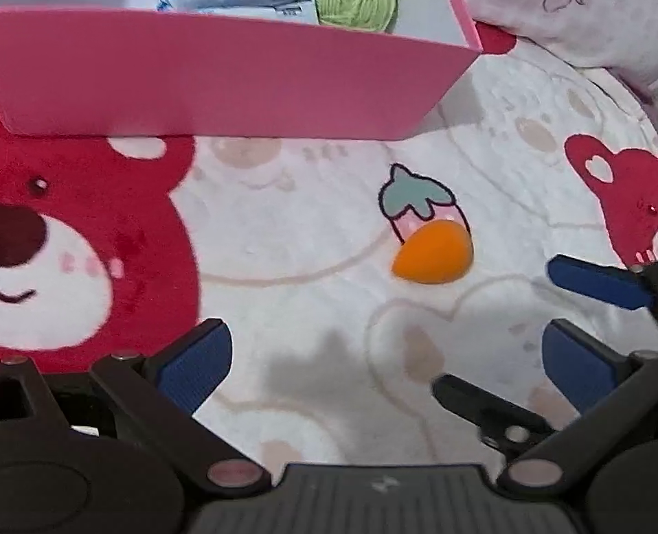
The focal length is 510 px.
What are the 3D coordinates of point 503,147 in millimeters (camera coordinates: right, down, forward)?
(147, -99, 407)

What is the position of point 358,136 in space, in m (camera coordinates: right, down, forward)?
(0.020, -0.093, 0.356)

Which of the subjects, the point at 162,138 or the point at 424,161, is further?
the point at 424,161

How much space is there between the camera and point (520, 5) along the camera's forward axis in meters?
0.443

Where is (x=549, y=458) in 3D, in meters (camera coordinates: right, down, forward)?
(0.030, 0.028, 0.065)

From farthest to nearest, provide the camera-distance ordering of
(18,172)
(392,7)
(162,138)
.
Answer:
(392,7), (162,138), (18,172)

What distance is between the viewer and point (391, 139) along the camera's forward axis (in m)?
0.368

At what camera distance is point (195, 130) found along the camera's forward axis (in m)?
0.308

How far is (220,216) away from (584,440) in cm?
26.6

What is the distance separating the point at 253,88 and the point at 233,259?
10.0cm

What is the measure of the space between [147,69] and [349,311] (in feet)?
0.590

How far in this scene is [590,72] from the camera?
50.6 cm

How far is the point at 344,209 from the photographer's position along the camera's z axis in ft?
1.103

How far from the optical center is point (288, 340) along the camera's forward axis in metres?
0.289

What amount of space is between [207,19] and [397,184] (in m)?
0.184

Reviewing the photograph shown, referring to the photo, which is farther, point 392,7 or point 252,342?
point 392,7

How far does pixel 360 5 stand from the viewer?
33.6 cm

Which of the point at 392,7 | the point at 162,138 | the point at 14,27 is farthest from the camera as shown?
the point at 392,7

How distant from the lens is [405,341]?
0.311m

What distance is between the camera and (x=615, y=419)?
0.071 metres

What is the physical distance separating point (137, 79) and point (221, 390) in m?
0.171

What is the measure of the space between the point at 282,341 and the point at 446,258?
0.113 meters

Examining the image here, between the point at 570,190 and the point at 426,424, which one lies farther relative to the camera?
the point at 570,190
